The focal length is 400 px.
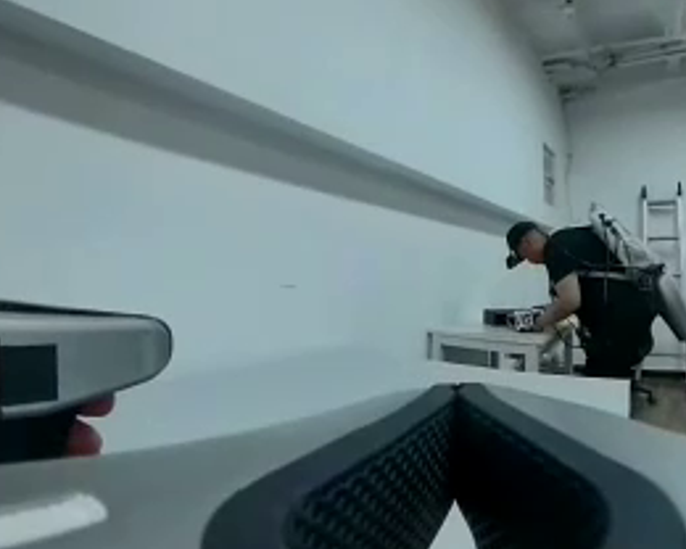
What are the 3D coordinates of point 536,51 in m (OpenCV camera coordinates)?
(1.657, -1.998, 2.892)

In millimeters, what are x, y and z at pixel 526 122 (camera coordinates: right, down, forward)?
(1341, -1133, 2606)

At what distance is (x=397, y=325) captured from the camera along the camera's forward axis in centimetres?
172.0

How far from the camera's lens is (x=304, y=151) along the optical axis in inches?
53.11

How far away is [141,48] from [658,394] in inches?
143.21

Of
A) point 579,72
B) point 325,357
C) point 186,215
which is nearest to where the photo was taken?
point 186,215

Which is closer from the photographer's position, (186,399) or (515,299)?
(186,399)

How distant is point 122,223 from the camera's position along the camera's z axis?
95.4 centimetres

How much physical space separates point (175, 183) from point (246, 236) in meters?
0.255

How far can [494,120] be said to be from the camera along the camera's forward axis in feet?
7.137

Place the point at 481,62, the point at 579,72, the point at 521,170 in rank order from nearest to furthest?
1. the point at 481,62
2. the point at 521,170
3. the point at 579,72

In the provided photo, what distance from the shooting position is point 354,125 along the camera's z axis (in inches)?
51.98

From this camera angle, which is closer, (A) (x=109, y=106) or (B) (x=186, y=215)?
(A) (x=109, y=106)

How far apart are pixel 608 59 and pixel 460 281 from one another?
258.5 centimetres

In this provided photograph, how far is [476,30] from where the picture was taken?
6.618 ft

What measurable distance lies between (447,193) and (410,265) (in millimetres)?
445

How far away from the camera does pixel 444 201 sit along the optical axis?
2020mm

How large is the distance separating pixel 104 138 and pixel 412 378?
0.977m

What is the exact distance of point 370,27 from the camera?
53.23 inches

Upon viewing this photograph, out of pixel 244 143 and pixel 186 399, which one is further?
pixel 244 143

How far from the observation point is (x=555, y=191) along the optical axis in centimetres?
305.6

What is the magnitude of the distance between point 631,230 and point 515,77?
1880 millimetres

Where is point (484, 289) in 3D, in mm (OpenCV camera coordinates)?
(846, 106, 2337)
